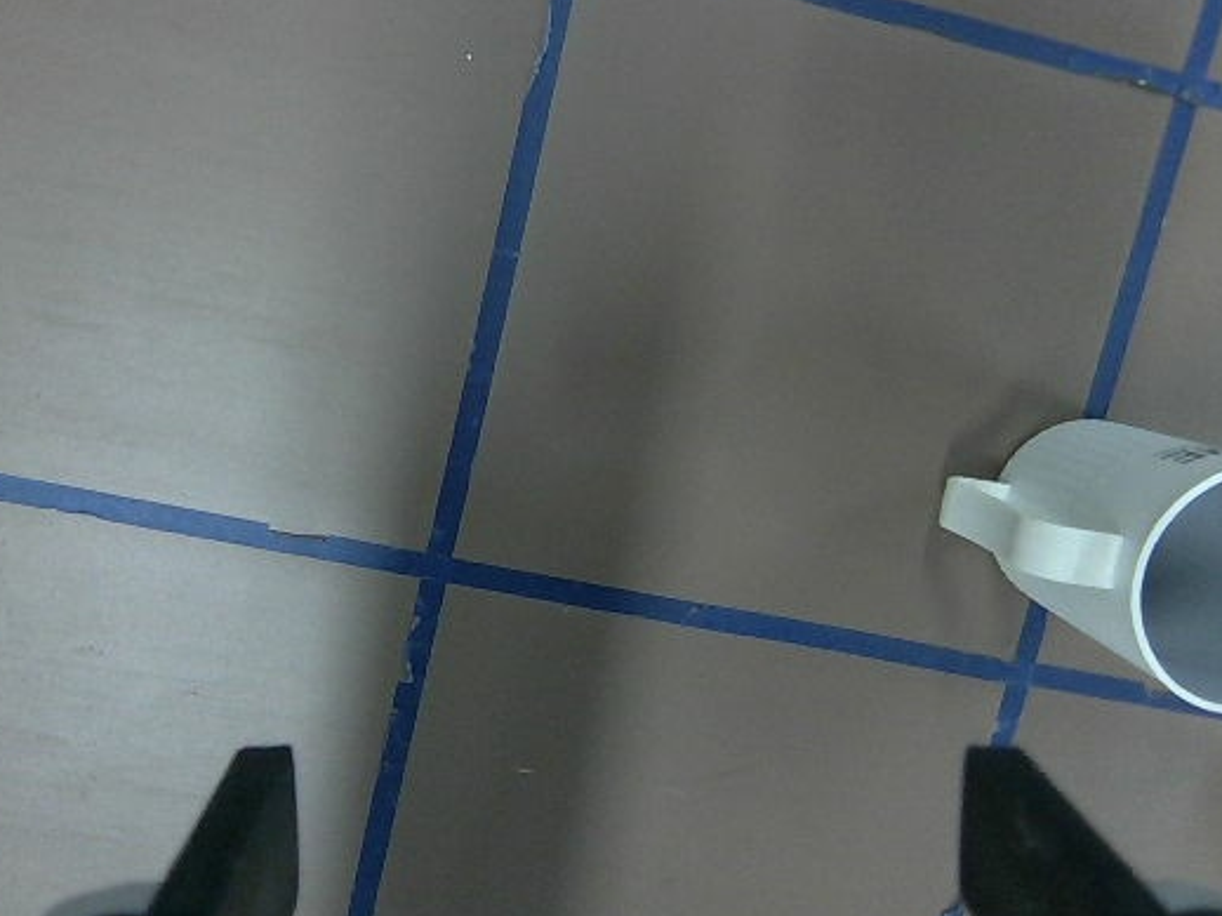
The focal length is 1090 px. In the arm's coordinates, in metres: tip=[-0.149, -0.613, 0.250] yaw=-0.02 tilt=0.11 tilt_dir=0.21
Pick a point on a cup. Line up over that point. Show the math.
Cup: at (1145, 535)
Going straight down, the gripper lands at: (503, 480)
Offset right in the picture ≈ 0.191 m
Offset up in the picture ≈ -0.010 m
Picture right, in the arm's axes = (cos(yaw), sin(yaw)) = (cos(-0.02), sin(-0.02)) = (1.000, -0.020)
Picture up, in the arm's axes = (-sin(yaw), cos(yaw)) = (0.020, 1.000)
Move = offset right · picture right + offset up · picture up = 0.191 · (1.000, -0.020) + (-0.010) · (0.020, 1.000) = (0.191, -0.014) m
Goal = tip + move = (-0.149, -0.613) + (0.191, -0.014) = (0.042, -0.627) m
Distance to move = √(0.191² + (-0.014)²) = 0.192 m
Lined up before moving (within 0.02 m)? 0.192 ≥ 0.02, so no
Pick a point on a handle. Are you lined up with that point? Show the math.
Handle: at (1051, 552)
Going straight down, the gripper lands at: (503, 480)
Offset right in the picture ≈ 0.167 m
Offset up in the picture ≈ -0.017 m
Picture right, in the arm's axes = (cos(yaw), sin(yaw)) = (cos(-0.02), sin(-0.02)) = (1.000, -0.020)
Picture up, in the arm's axes = (-sin(yaw), cos(yaw)) = (0.020, 1.000)
Move = offset right · picture right + offset up · picture up = 0.167 · (1.000, -0.020) + (-0.017) · (0.020, 1.000) = (0.167, -0.020) m
Goal = tip + move = (-0.149, -0.613) + (0.167, -0.020) = (0.018, -0.633) m
Distance to move = √(0.167² + (-0.020)²) = 0.168 m
Lined up (within 0.02 m)? 0.168 ≥ 0.02, so no
